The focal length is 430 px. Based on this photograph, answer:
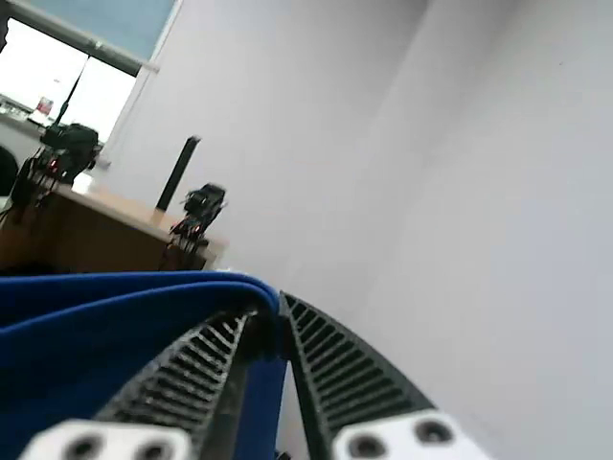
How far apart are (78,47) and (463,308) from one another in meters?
2.15

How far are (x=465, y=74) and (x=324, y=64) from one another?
64.9 centimetres

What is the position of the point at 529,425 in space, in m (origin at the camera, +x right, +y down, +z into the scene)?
(0.390, 0.345, 0.744)

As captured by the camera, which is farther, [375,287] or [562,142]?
[375,287]

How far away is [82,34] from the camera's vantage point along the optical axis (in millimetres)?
2183

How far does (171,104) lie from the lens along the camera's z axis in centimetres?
211.4

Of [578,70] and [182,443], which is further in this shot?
[578,70]

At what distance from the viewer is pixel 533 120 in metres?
1.23

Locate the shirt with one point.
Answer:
(95, 326)

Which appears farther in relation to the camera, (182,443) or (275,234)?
(275,234)

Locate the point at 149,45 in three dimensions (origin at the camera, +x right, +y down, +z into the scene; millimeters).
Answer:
(-749, -885, 2169)

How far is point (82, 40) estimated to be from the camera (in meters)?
2.17

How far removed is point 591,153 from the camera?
3.122 feet

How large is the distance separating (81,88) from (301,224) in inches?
50.58

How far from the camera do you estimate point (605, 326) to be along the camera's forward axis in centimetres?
70.7

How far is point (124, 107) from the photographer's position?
2131 mm

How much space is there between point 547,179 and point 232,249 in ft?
4.51

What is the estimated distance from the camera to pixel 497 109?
57.67 inches
